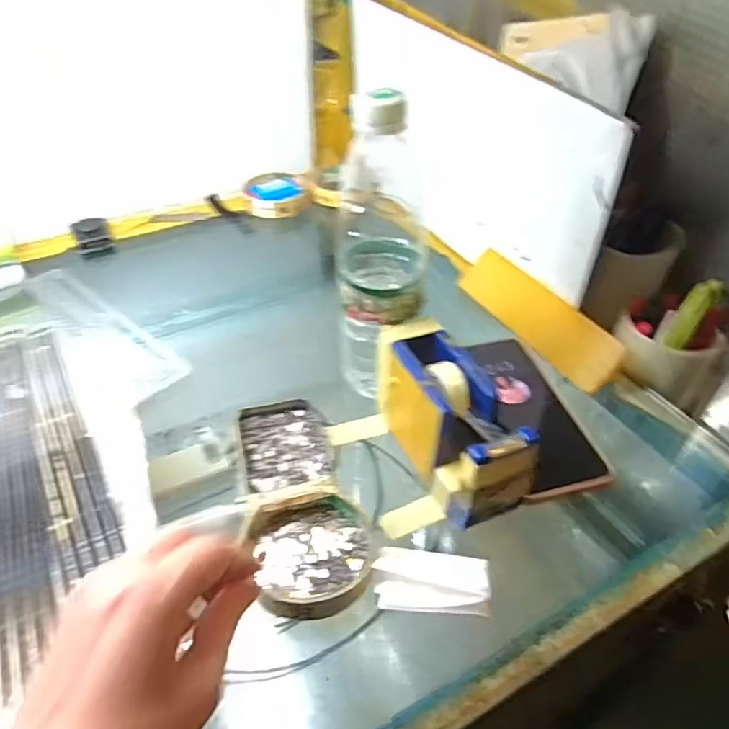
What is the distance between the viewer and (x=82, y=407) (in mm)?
460

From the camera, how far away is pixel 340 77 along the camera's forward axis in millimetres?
748

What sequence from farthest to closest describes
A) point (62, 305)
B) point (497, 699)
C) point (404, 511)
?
1. point (62, 305)
2. point (404, 511)
3. point (497, 699)

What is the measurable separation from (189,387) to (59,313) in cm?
19.2

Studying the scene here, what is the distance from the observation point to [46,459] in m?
0.420

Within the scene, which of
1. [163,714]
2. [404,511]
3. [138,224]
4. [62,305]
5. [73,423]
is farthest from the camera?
[138,224]

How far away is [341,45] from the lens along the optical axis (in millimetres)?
719

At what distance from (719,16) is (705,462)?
35.6cm

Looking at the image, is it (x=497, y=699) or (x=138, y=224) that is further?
(x=138, y=224)

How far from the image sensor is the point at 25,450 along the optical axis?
1.399 ft

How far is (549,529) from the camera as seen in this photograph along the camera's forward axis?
22.96 inches

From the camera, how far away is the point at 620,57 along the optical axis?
497 mm

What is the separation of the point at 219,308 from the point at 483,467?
0.491 meters

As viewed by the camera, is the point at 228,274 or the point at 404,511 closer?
the point at 404,511

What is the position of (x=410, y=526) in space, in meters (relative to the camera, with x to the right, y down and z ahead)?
(0.031, 0.109, 0.377)

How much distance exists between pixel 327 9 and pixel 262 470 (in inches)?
22.61

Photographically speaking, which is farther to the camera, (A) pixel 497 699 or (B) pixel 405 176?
(B) pixel 405 176

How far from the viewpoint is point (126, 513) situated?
387mm

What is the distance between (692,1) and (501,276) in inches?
10.56

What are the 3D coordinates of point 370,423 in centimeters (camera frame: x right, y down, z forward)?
(0.5, 4.8, 45.5)

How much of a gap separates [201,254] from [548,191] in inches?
16.62

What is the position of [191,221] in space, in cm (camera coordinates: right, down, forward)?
(-21.4, -17.6, 72.0)

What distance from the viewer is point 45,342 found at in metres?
0.526
